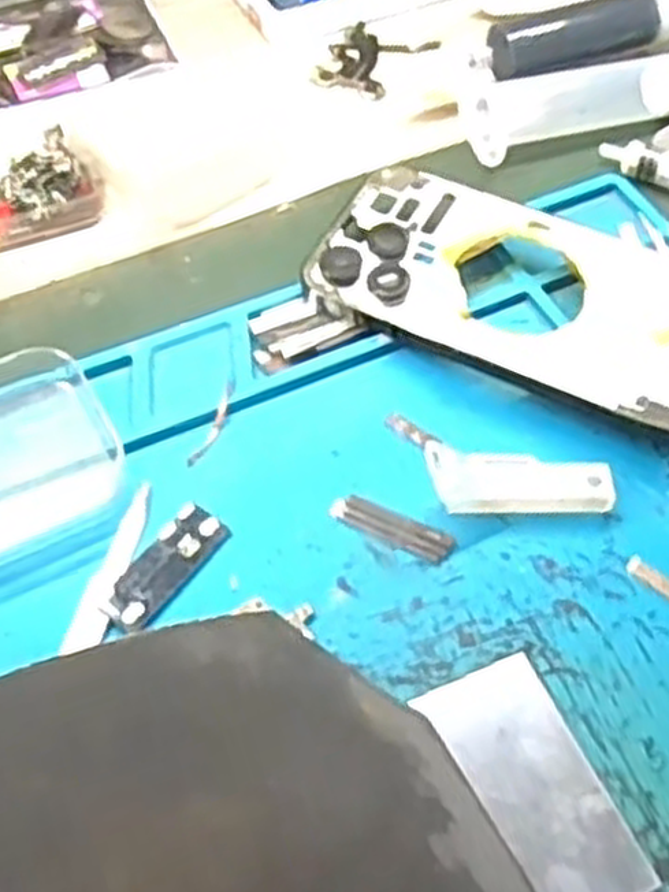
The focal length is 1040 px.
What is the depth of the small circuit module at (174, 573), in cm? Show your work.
Opposite edges: (213, 515), (113, 625)
Real span: about 4.4 cm
Span in the image = sqrt((213 - 113)^2 + (625 - 515)^2) = 149 px
Distance from the camera = focal length * real span / span in the image = 1040 * 4.4 / 149 = 30.7 cm
